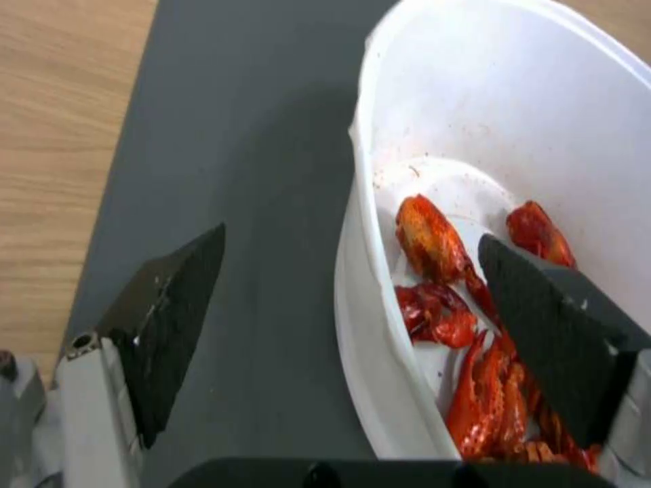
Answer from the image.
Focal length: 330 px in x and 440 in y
Camera distance of the white round bowl at pixel (488, 123)?
Answer:
0.223 m
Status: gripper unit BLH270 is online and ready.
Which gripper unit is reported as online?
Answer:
BLH270
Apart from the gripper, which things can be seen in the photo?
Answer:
White tub, red crayfish, dark grey mat, wooden surface
Please report the distance between the lens and the spot at (264, 122).
Answer:
0.236 m
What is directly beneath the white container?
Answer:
A dark grey mat or board
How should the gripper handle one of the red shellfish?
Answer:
Grip it gently around the body
